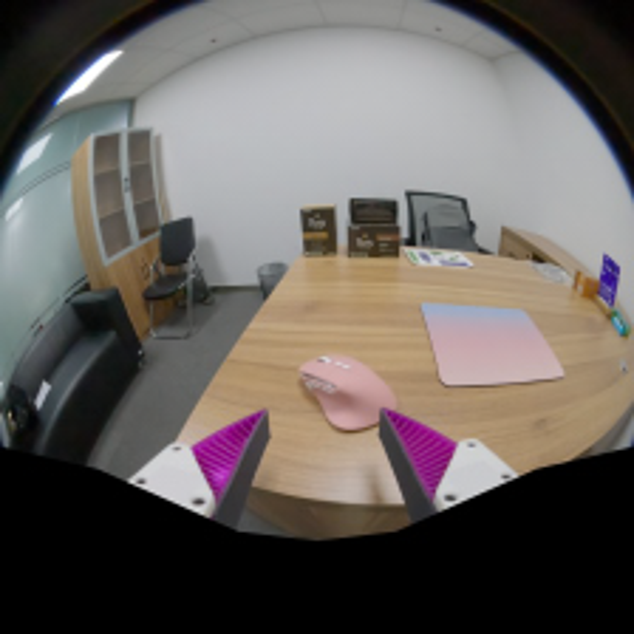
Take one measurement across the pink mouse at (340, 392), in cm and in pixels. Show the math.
True size ~ 6.6 cm
Edges: (323, 410), (365, 368)
Size in pixels = sqrt((365 - 323)**2 + (410 - 368)**2) = 59 px
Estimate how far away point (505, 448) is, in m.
0.179
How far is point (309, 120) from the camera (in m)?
1.387
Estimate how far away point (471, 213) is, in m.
1.521
